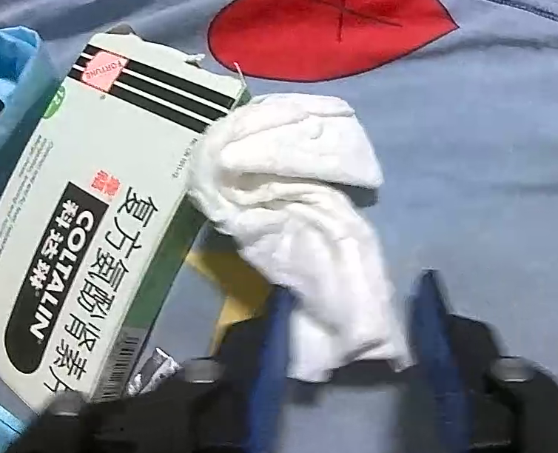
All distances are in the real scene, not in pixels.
Work out how far the spot at pixel (522, 68) is from the spot at pixel (555, 115). A rough figure will do. Write numbers in words. -> Two centimetres
What's the distance to the spot at pixel (516, 118) from the camera position? A rough figure will do. Write numbers in words. -> Thirteen centimetres
The spot at pixel (391, 178) closer than the spot at pixel (206, 434)? Return a boolean. -> False
At what distance from the camera does the spot at pixel (512, 312) appear? A rough figure will do. Write numbers in words. -> Twelve centimetres
Estimate the distance between the camera and the spot at pixel (167, 121). A rough figure will do. Write numbers in words. -> Fourteen centimetres
How far into the scene is the spot at pixel (522, 68), counting from the camera? A rough figure will do. Write numbers in words. -> Fourteen centimetres
Please tell me the depth of the spot at pixel (555, 115) as seen from the camera. A rough figure will do. Write numbers in words. -> Thirteen centimetres
